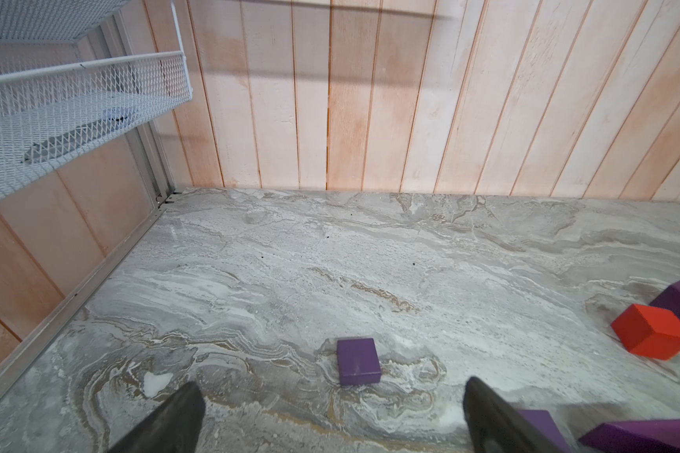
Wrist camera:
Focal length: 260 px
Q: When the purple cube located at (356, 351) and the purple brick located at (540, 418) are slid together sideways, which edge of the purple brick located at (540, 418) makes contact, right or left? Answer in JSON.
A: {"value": "left"}
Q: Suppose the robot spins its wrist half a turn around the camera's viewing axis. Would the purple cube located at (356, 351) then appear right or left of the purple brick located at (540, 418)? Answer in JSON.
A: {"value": "right"}
